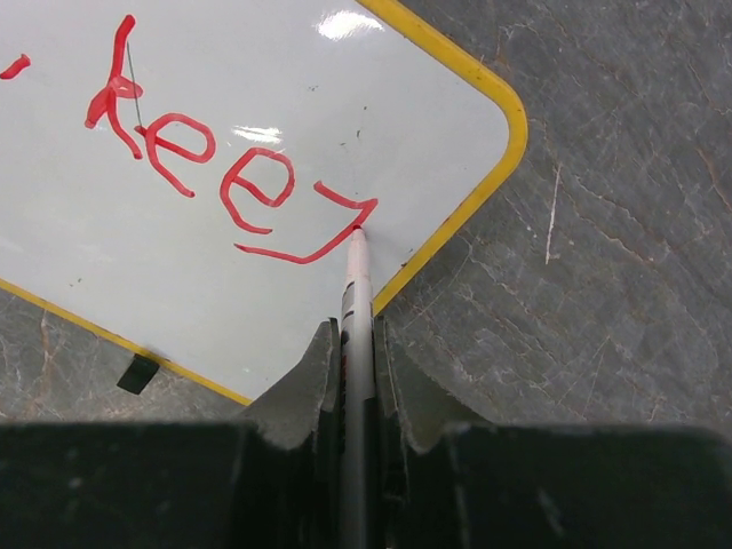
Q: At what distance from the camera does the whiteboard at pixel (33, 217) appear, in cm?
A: 21.0 cm
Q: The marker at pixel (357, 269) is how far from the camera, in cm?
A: 16.8 cm
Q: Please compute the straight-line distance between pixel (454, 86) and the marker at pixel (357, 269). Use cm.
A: 6.6 cm
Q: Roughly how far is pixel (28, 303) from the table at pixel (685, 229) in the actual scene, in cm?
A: 43.5 cm
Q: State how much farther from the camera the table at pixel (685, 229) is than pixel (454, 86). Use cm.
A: 21.4 cm
